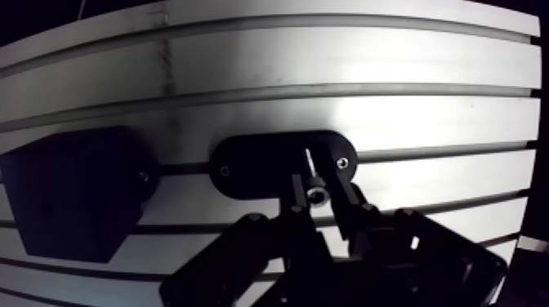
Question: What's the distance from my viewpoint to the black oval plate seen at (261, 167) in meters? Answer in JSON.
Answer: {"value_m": 0.22}

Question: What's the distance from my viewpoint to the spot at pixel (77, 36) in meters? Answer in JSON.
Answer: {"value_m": 0.20}

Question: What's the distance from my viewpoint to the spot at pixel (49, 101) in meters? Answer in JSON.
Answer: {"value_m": 0.21}

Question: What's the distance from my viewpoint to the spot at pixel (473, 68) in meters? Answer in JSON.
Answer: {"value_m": 0.20}

